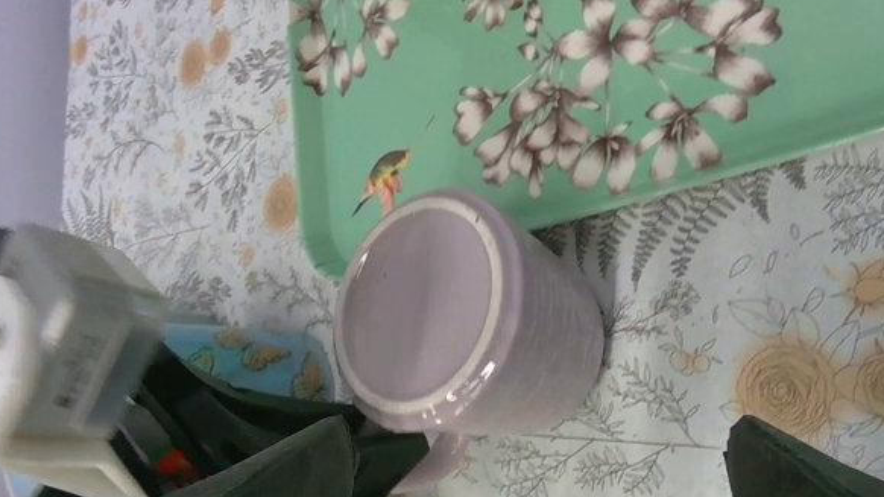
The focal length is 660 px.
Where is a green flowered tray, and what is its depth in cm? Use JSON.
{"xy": [565, 93], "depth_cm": 33.1}
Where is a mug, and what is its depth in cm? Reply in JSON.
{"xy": [467, 310], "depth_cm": 24.8}
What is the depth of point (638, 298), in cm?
31.3
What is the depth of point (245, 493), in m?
0.097
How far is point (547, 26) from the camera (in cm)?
33.8
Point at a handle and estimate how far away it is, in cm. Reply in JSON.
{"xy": [444, 458], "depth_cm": 33.8}
